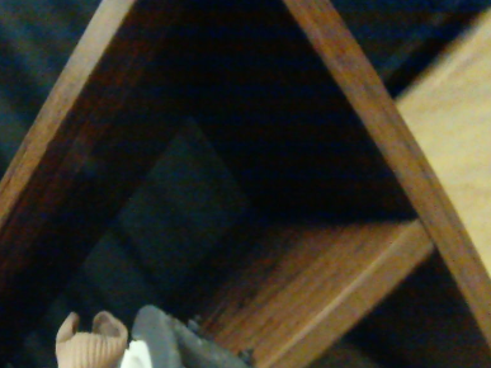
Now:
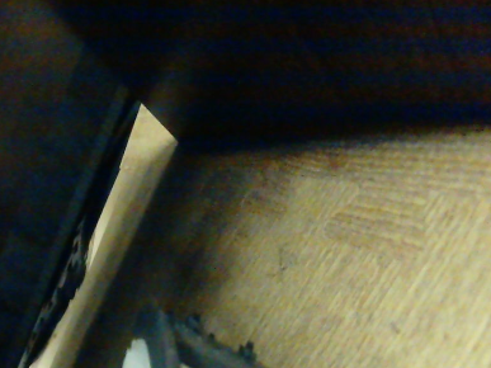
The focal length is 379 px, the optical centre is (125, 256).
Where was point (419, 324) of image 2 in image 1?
out of view
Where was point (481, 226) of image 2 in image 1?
out of view
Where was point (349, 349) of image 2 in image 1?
out of view
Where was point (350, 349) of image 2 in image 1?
out of view
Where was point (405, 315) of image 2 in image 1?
out of view
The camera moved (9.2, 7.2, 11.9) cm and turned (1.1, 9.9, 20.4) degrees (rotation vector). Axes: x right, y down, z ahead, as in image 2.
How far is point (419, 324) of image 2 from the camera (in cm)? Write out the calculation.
In image 1: out of view, so can't triangulate
Depth by eye ≈ 8.8 cm
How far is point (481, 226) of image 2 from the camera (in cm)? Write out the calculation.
In image 1: out of view, so can't triangulate
Depth by eye ≈ 8.5 cm
